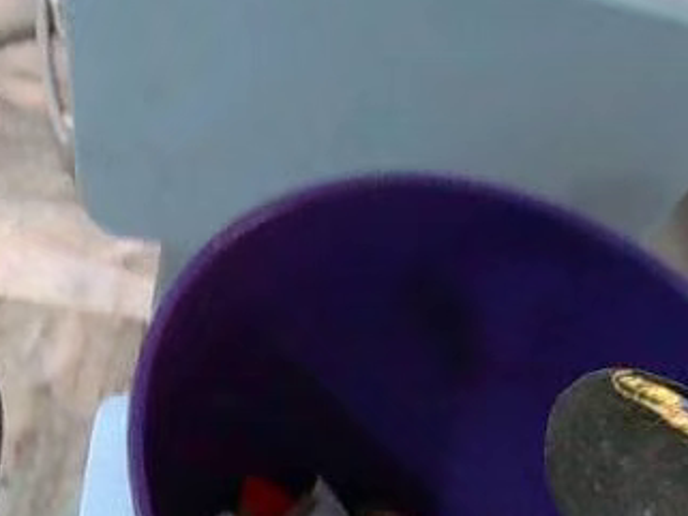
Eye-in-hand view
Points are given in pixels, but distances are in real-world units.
[request] If I drew a straight line from the spot at pixel (x=35, y=452) to the spot at pixel (x=262, y=463), how long would it be?
[reply] 44.3 cm
[request] Is the spot at pixel (x=301, y=228) or the spot at pixel (x=249, y=135) the nearer one?
[reply] The spot at pixel (x=301, y=228)
[request] What's the z-distance of the spot at pixel (x=674, y=425) from the camera?
[reply] 8.7 cm
[request] What's the distance from my viewpoint to the spot at pixel (x=13, y=176)?
[reply] 109.5 cm
[request] From the camera's point of view, which is nearer: the spot at pixel (x=35, y=452) or the spot at pixel (x=262, y=463)?
[reply] The spot at pixel (x=262, y=463)
